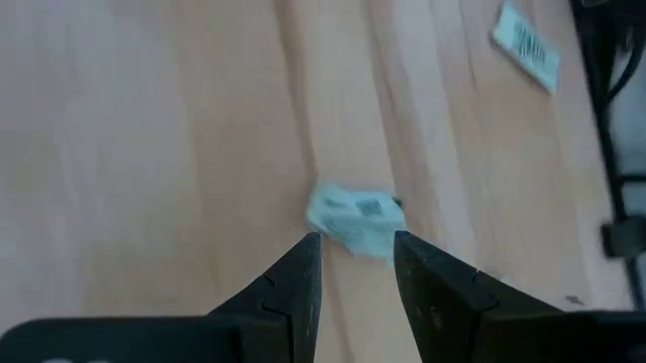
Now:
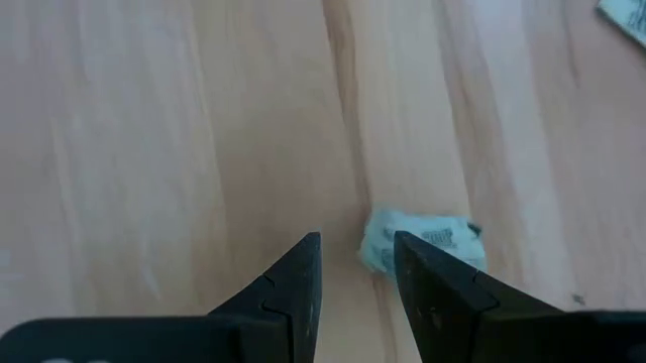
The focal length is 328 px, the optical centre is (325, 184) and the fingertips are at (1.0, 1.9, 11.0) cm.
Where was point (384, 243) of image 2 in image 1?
[326, 210]
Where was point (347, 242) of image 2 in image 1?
[296, 208]
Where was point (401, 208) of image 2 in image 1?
[339, 183]
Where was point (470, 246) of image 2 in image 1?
[394, 214]
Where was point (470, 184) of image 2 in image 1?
[394, 166]
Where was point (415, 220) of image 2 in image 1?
[350, 193]
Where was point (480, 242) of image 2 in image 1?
[402, 211]
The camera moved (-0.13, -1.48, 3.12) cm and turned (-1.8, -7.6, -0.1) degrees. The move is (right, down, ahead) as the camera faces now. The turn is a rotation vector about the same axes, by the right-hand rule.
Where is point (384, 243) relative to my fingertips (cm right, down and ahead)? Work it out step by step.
In image 1: (326, 210)
Lens distortion: small
With the camera's turn undone = (326, 210) rotated by (1.8, 7.6, 0.1) degrees = (370, 200)
Parallax in y = 200 − 243 = -43 px
Pixels from centre = 200 − 184 = 16 px
Depth = (focal length × move down − pixels from centre × move ahead) ÷ parallax = (328 × (-1.48) − 16 × 3.12) ÷ (-43) = (-485.44 − 49.92) ÷ (-43) = -535.36 ÷ (-43) = 12.5 cm
Right of the camera = (x − centre x) × depth ÷ focal length = (384 − 325) × 12.5 ÷ 328 = 2.2 cm
Down from the camera = (y − centre y) × depth ÷ focal length = (243 − 184) × 12.5 ÷ 328 = 2.2 cm
From the fingertips = (right, down, depth) − fingertips = (2.2, 2.2, 12.5) − (1.0, 1.9, 11.0) = (1.2, 0.3, 1.5) cm
Would the fingertips close on that exact spot? maybe
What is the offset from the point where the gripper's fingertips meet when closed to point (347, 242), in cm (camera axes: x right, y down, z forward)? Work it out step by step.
In image 1: (296, 208)
Lens distortion: small
With the camera's turn undone = (296, 208) rotated by (1.8, 7.6, 0.1) degrees = (340, 198)
Parallax in y = 198 − 242 = -44 px
Pixels from centre = 198 − 184 = 14 px
Depth = (focal length × move down − pixels from centre × move ahead) ÷ parallax = (328 × (-1.48) − 14 × 3.12) ÷ (-44) = (-485.44 − 43.68) ÷ (-44) = -529.12 ÷ (-44) = 12.0 cm
Right of the camera = (x − centre x) × depth ÷ focal length = (347 − 325) × 12.0 ÷ 328 = 0.8 cm
Down from the camera = (y − centre y) × depth ÷ focal length = (242 − 184) × 12.0 ÷ 328 = 2.1 cm
From the fingertips = (right, down, depth) − fingertips = (0.8, 2.1, 12.0) − (1.0, 1.9, 11.0) = (-0.2, 0.2, 1.0) cm
Would the fingertips close on that exact spot? maybe
